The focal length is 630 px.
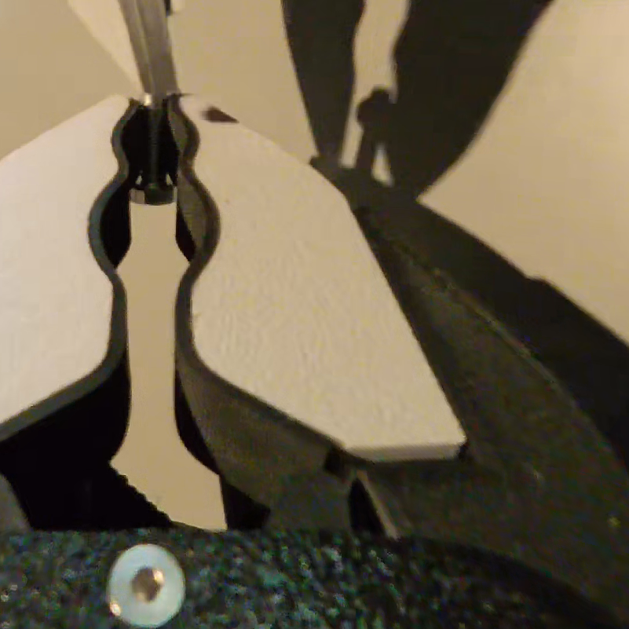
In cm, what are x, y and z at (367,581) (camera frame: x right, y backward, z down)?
(0.3, -6.0, 2.0)

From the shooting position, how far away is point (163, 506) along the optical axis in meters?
0.211

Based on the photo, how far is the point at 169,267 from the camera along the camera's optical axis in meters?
0.205

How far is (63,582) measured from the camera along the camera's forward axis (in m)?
0.053

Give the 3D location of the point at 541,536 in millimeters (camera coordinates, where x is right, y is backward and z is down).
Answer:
(19, -71, 18)

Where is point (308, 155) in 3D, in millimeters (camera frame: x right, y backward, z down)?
(-2, -162, -41)

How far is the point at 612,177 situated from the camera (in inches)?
4.69

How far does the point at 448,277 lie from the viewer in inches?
5.52

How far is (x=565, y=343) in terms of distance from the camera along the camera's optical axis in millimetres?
128

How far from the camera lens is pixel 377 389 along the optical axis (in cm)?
7.8

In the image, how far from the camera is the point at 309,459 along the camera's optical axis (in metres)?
0.072

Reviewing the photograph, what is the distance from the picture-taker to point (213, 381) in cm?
7.4
